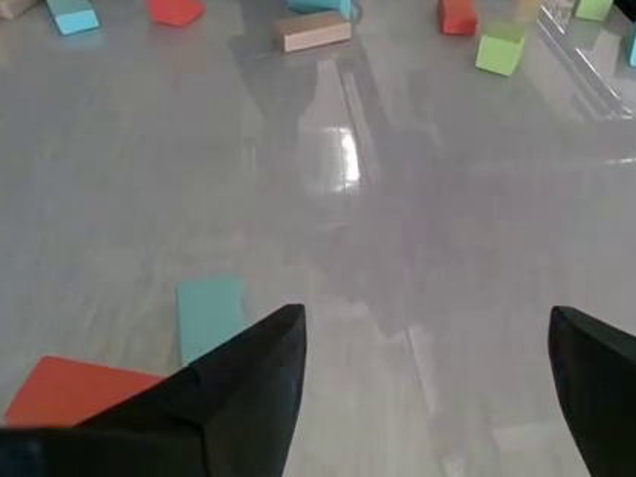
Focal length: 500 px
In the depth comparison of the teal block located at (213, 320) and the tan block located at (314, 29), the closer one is the teal block.
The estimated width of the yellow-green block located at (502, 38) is 3.4 centimetres.
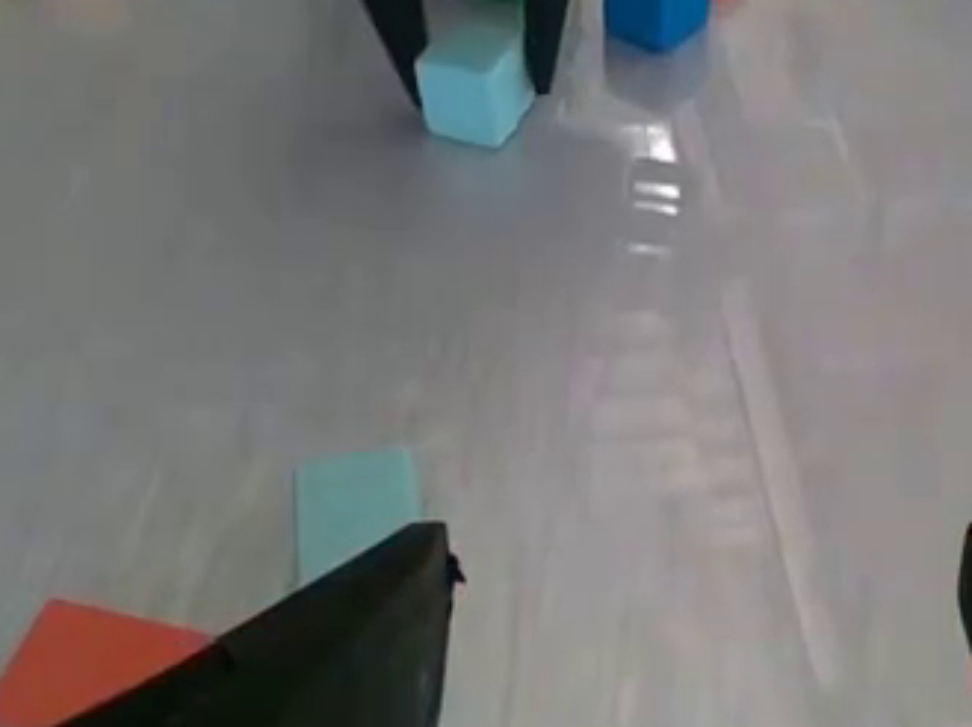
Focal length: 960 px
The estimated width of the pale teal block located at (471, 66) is 3.7 centimetres.
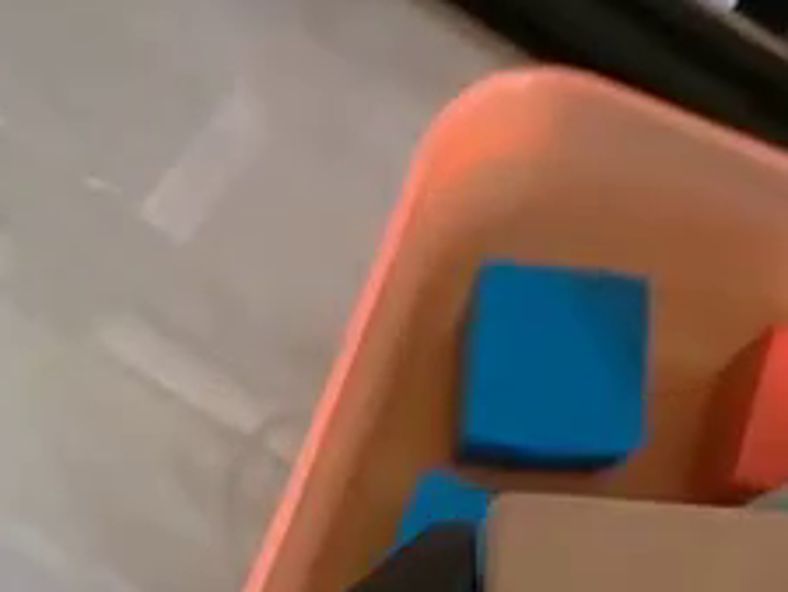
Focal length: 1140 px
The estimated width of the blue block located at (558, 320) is 3.1 centimetres.
